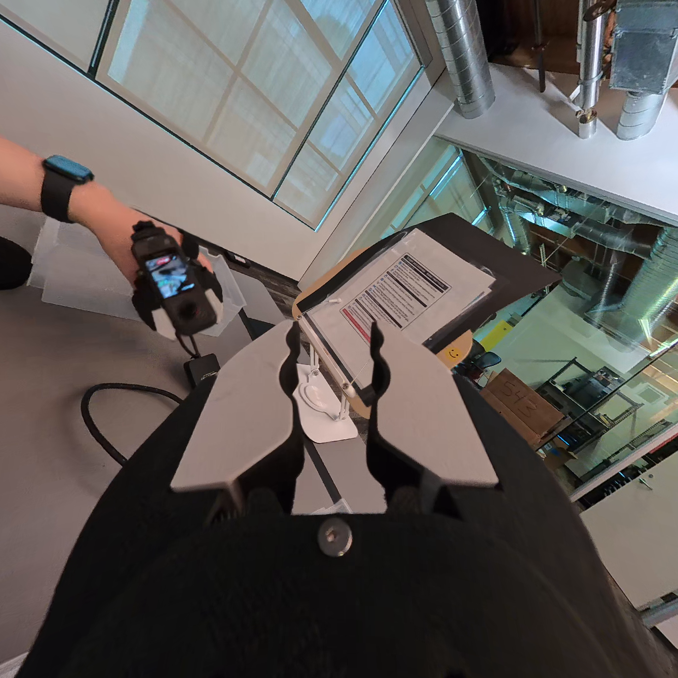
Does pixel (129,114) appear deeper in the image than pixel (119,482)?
yes
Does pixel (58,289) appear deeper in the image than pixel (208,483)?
yes
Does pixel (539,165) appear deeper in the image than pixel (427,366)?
yes
